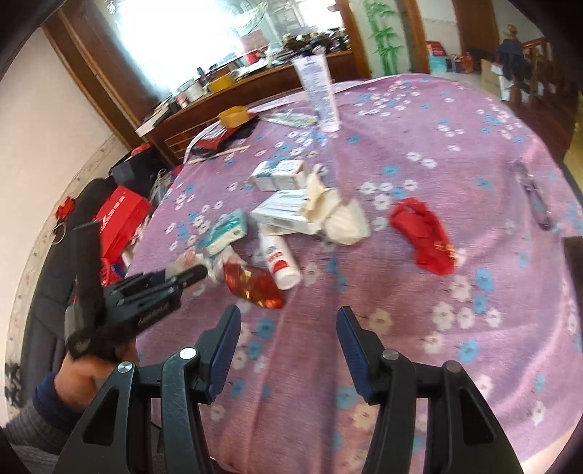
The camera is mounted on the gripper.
Has pixel (x=315, y=290) got more than 17 inches of space between it and the camera?
[A] Yes
[B] No
B
Find out if pixel (x=131, y=313) is farther than 9.5 inches from the camera
[A] Yes
[B] No
B
Depth-wise, the red wrapper seen at (x=255, y=284) or pixel (x=211, y=147): which comes first?
[A] pixel (x=211, y=147)
[B] the red wrapper seen at (x=255, y=284)
B
the depth at pixel (x=242, y=360)?
[A] 8.5 inches
[B] 18.4 inches
A
